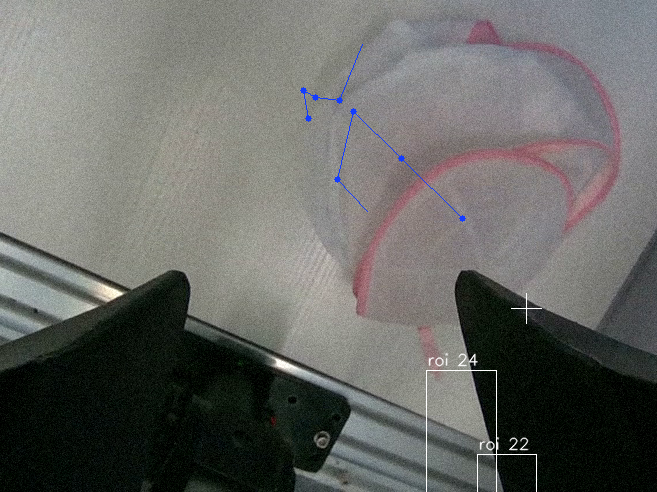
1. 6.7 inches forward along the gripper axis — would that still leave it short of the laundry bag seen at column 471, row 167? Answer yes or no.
no
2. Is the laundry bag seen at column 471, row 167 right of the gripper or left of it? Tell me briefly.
Right, that's it.
